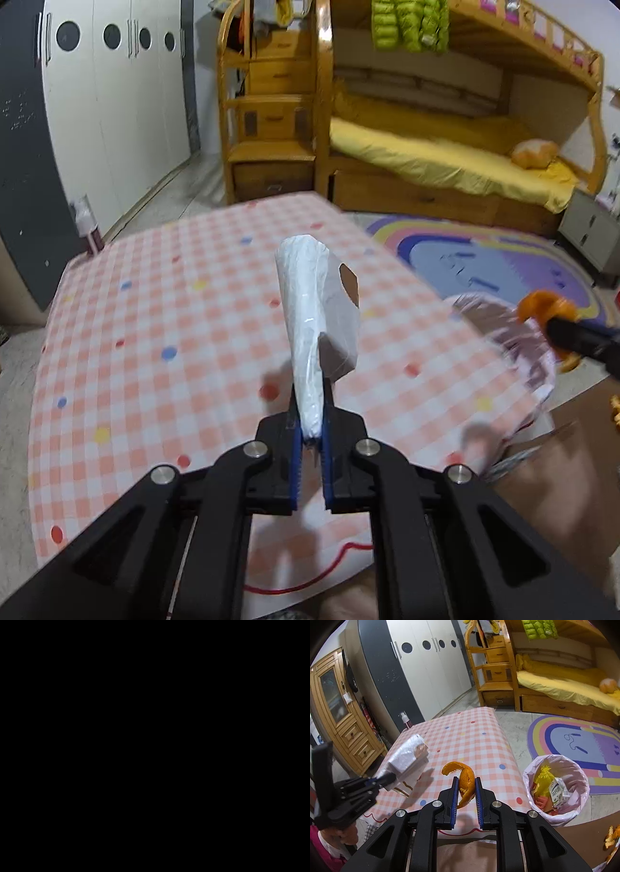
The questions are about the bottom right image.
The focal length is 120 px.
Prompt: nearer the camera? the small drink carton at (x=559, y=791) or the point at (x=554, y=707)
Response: the small drink carton at (x=559, y=791)

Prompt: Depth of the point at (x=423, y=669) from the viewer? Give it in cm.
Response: 120 cm

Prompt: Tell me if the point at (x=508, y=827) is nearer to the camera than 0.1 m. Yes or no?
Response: yes

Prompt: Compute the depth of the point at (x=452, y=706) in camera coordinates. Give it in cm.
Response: 187 cm

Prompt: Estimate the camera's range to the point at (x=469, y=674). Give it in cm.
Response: 218 cm

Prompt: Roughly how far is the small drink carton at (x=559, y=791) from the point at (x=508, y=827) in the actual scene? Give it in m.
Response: 0.43 m

